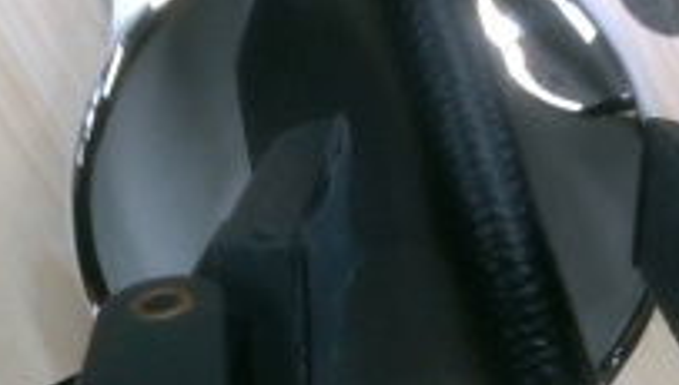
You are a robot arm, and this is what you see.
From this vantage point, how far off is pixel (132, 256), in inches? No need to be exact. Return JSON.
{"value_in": 6}
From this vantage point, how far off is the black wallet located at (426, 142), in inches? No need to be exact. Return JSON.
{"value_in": 4}
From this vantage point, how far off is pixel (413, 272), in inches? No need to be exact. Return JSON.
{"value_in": 4}
